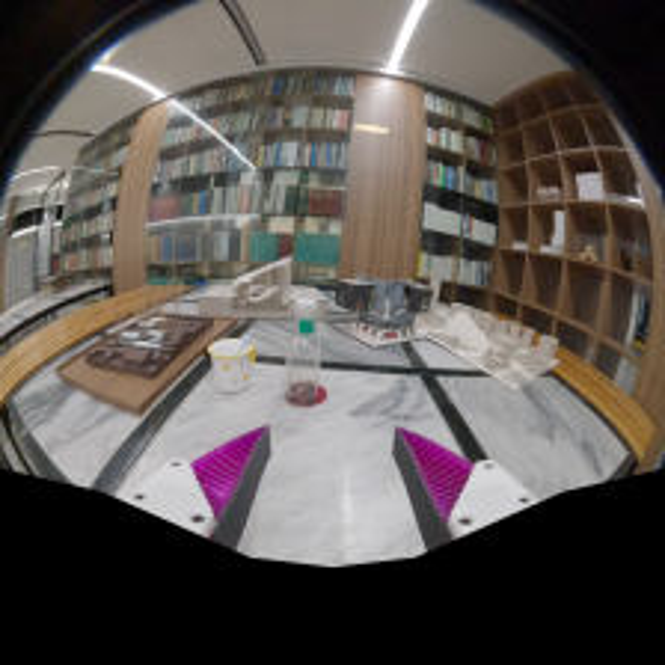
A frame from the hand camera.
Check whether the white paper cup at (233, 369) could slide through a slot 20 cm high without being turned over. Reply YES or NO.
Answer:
YES
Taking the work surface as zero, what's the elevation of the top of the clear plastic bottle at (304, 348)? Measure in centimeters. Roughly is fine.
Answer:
20 cm
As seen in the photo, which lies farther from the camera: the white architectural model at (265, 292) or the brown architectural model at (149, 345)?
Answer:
the white architectural model
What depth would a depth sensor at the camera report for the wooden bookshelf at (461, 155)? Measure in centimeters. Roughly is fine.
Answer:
200 cm
